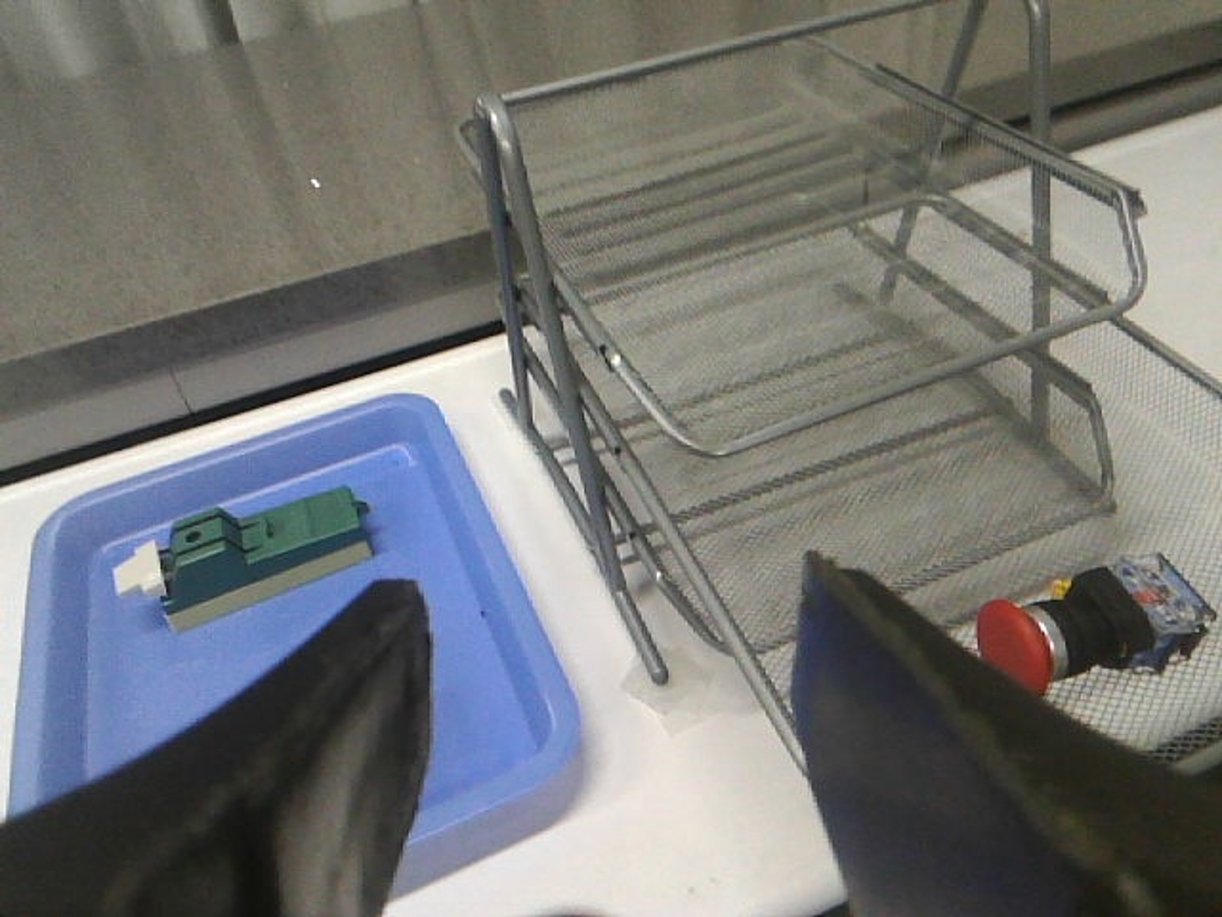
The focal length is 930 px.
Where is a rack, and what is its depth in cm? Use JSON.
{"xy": [718, 243], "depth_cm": 53.7}
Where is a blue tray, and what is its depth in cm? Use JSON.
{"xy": [111, 682], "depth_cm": 52.0}
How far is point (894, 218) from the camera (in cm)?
54.5
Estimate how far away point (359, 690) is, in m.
0.089
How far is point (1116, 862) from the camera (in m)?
0.060
